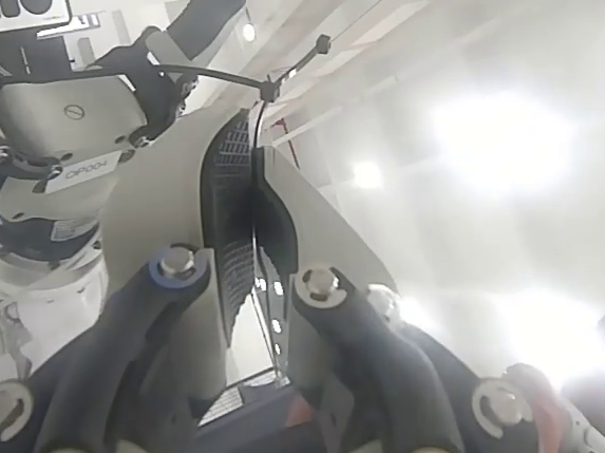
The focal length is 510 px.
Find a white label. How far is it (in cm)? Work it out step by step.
Pixel: (94, 168)
Edge pixels: (45, 184), (118, 159)
Size in the image = √((118 - 45)² + (184 - 159)²) = 77 px
Physical size ≈ 3.2 cm
Depth = focal length × physical size / size in the image = 510 × 3.2 / 77 = 21.2 cm
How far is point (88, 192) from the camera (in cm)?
22.9
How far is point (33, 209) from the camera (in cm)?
21.7
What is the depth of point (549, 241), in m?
6.50
